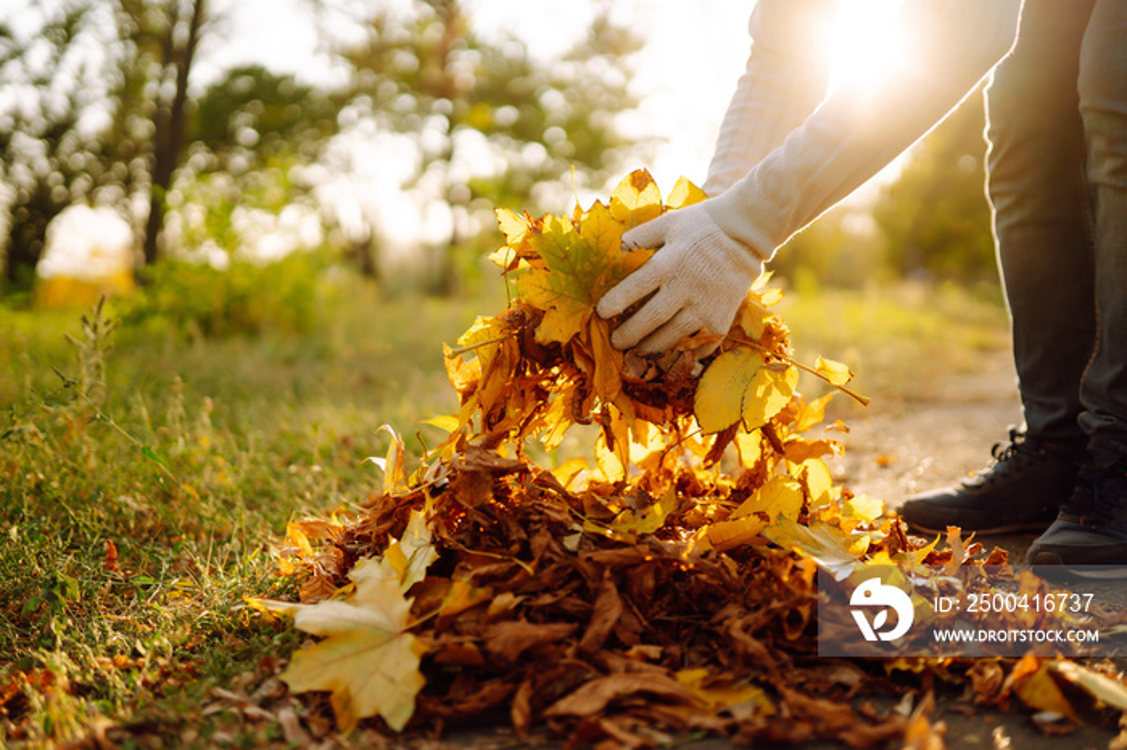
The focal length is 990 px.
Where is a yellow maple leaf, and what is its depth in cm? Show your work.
Position in the image: (359, 649)
Edges: (353, 567), (392, 728)
Apparent size = √((392 − 353)² + (728 − 567)²) = 166 px
Real size ≈ 14.4 cm
Depth = focal length × real size ÷ apparent size = 990 × 14.4 ÷ 166 = 85.9 cm
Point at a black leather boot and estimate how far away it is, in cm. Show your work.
Position in the image: (1002, 491)
Edges: (908, 525), (1079, 464)
Apparent size = √((1079 − 908)² + (525 − 464)²) = 182 px
Real size ≈ 24.6 cm
Depth = focal length × real size ÷ apparent size = 990 × 24.6 ÷ 182 = 133.8 cm
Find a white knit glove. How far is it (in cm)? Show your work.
Position in the image: (681, 282)
Edges: (614, 345), (730, 237)
Apparent size = √((730 − 614)² + (345 − 237)²) = 158 px
Real size ≈ 15.8 cm
Depth = focal length × real size ÷ apparent size = 990 × 15.8 ÷ 158 = 99.0 cm
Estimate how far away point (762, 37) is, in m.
1.207
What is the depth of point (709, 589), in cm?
94.7
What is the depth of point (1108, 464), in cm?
117.2
